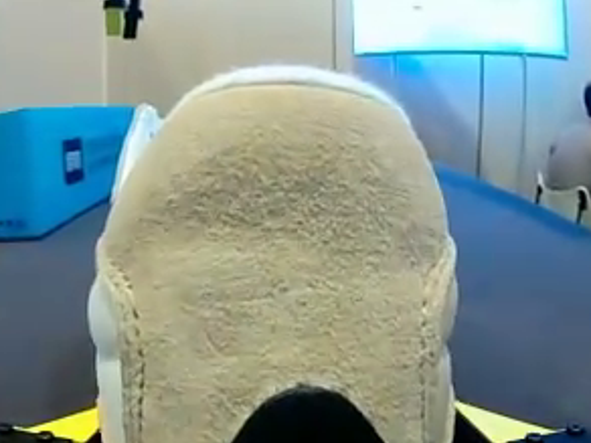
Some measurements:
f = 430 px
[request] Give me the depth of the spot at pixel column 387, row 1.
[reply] 6.0 ft
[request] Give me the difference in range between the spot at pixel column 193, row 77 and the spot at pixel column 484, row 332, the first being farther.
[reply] 7.2 ft
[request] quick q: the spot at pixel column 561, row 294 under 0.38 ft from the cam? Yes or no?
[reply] no
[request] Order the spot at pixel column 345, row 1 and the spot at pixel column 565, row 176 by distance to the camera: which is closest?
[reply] the spot at pixel column 565, row 176
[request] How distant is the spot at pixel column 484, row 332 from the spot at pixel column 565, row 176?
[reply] 6.3 ft
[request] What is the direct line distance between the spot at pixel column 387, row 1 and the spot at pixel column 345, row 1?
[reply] 1.2 ft
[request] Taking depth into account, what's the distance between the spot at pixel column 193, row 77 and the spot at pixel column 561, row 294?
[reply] 8.1 ft
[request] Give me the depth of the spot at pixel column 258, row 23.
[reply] 7.4 ft
